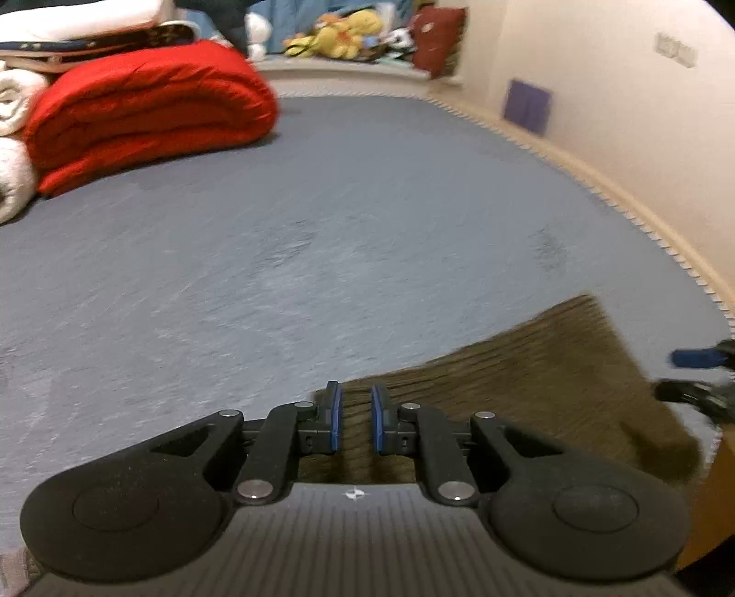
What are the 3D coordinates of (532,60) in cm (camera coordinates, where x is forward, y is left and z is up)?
(112.3, -80.2, 115.6)

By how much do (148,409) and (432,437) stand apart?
0.821 ft

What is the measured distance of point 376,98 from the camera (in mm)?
1220

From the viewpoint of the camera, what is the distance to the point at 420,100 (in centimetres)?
130.4

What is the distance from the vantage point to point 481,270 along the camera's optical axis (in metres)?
0.42

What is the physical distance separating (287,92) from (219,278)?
1.10m

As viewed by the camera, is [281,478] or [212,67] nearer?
[281,478]

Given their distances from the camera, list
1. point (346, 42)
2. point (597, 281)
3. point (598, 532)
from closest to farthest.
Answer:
1. point (598, 532)
2. point (597, 281)
3. point (346, 42)

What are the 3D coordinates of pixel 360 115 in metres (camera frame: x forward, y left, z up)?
(0.969, -0.006, 0.619)

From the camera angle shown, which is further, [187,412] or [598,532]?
[187,412]

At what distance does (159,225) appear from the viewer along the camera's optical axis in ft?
1.40

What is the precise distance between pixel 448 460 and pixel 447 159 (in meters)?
0.79

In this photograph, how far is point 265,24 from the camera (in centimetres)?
93.6

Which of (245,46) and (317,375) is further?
(245,46)

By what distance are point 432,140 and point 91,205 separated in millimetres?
837

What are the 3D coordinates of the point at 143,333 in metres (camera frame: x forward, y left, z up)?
(0.290, 0.212, -0.022)

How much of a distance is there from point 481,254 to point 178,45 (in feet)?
2.55

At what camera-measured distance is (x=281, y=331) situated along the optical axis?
0.32 metres

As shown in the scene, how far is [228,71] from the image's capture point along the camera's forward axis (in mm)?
528

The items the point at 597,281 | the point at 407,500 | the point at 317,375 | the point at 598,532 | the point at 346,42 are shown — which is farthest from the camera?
the point at 346,42

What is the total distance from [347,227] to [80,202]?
535 mm

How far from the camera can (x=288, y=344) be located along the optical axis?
1.001 ft

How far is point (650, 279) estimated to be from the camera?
1.599ft
